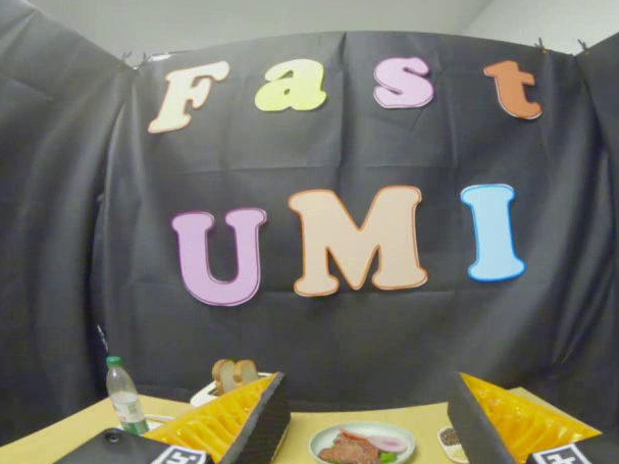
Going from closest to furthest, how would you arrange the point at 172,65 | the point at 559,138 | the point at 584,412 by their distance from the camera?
the point at 584,412 < the point at 559,138 < the point at 172,65

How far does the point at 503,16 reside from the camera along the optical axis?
1.350 m

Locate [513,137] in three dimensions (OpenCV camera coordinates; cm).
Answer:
(60.1, -34.6, 84.2)

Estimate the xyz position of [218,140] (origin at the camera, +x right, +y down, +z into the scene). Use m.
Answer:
(-0.293, -0.324, 0.985)

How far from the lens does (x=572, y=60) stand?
0.784 m

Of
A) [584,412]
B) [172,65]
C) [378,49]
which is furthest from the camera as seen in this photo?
[172,65]

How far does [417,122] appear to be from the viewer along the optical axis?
907 mm

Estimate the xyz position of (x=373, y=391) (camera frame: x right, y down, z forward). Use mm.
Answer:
(152, 484, 781)

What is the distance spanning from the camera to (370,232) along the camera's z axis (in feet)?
2.837

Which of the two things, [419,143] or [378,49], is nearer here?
[419,143]

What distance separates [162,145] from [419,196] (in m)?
0.841

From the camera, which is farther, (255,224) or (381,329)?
(255,224)

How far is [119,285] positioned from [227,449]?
3.414 feet

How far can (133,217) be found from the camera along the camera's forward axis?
0.970 meters

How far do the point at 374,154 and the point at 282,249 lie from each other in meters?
0.394

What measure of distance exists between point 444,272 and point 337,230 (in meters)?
0.310

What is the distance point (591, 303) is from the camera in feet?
2.119

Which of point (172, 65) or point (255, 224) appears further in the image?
point (172, 65)

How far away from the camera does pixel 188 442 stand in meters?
0.081

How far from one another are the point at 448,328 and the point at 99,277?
1085 mm

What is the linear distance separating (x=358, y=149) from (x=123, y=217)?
2.546ft

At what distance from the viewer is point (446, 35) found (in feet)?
3.162

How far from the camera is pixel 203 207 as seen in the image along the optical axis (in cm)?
94.6
